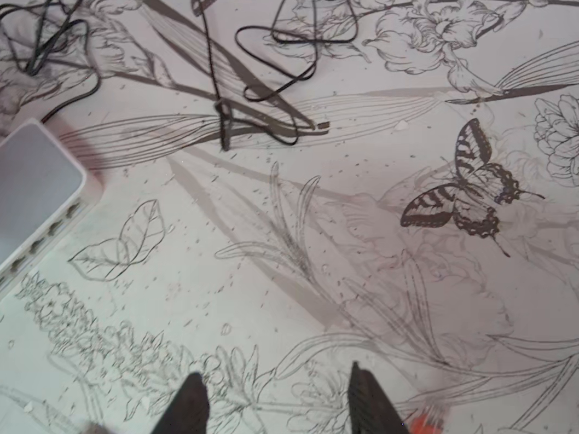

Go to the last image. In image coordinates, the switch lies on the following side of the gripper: left.
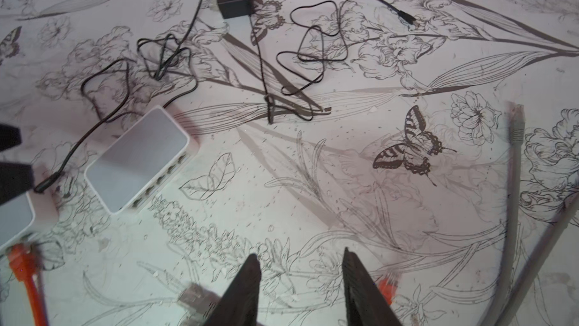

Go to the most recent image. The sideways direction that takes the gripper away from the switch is right.
